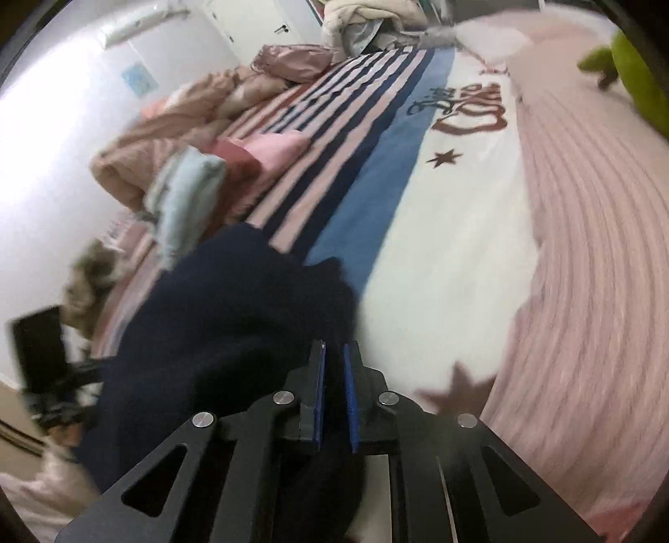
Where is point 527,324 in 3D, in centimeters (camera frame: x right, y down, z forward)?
(11.8, 2.4, 11.8)

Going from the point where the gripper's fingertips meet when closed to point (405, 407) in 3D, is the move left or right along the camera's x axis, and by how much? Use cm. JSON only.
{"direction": "right", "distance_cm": 2.3}

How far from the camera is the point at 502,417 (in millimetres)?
95

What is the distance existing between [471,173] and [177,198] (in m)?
0.356

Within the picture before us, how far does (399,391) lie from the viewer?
0.463 ft

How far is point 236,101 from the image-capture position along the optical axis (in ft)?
2.545

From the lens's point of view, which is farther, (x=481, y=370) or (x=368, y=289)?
(x=368, y=289)

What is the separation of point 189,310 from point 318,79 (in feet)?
3.163

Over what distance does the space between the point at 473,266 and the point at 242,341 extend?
0.160 metres

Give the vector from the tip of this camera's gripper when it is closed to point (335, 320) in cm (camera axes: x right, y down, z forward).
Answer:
(0.4, -1.1, 4.5)

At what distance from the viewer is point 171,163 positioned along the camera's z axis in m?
0.371

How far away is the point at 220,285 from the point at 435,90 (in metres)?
0.487

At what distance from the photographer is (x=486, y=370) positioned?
12.3 centimetres

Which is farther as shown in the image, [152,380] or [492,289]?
[492,289]

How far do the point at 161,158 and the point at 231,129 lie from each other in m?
0.287

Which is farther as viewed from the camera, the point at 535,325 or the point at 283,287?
the point at 283,287

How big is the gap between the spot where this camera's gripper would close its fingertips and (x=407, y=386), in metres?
0.054

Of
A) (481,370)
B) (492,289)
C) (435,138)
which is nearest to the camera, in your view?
(481,370)

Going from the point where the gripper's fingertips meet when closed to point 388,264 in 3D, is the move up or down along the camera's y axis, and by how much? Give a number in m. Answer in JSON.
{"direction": "up", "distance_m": 0.052}

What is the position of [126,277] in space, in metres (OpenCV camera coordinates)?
(-0.454, -0.015, 0.447)

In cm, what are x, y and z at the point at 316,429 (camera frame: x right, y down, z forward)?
(-0.4, 4.2, 6.7)

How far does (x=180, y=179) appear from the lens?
303 millimetres

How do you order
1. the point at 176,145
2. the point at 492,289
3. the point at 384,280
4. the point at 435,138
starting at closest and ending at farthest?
1. the point at 492,289
2. the point at 384,280
3. the point at 435,138
4. the point at 176,145

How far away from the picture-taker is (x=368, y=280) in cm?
19.4

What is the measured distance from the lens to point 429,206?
0.211 meters

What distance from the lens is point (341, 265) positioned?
0.213 metres

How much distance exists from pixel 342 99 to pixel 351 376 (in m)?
0.607
